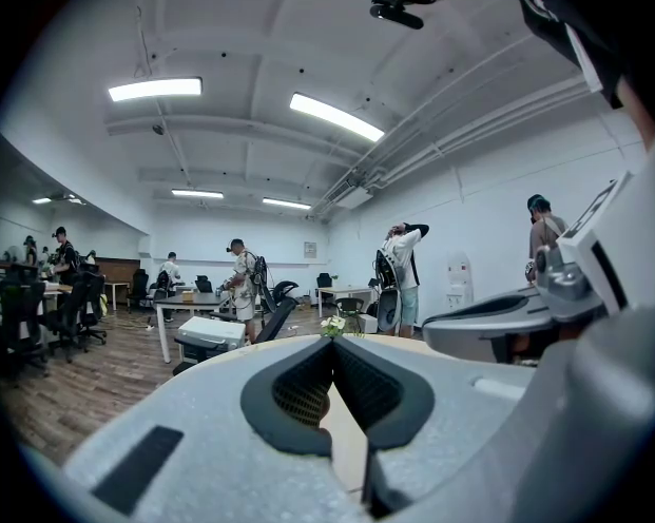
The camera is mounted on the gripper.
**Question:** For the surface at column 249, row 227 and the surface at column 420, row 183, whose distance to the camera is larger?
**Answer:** the surface at column 249, row 227

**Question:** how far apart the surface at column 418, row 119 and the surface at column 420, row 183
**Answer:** 1.18 m

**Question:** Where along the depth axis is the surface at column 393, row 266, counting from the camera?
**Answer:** 1.63 m

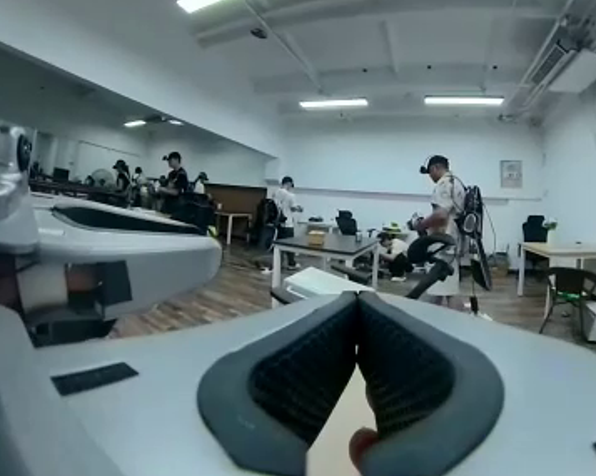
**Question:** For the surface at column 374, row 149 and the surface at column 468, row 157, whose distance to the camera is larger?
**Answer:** the surface at column 374, row 149

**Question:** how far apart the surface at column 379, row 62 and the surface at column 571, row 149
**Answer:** 3.52 m

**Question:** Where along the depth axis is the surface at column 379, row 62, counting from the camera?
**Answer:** 3.22 m

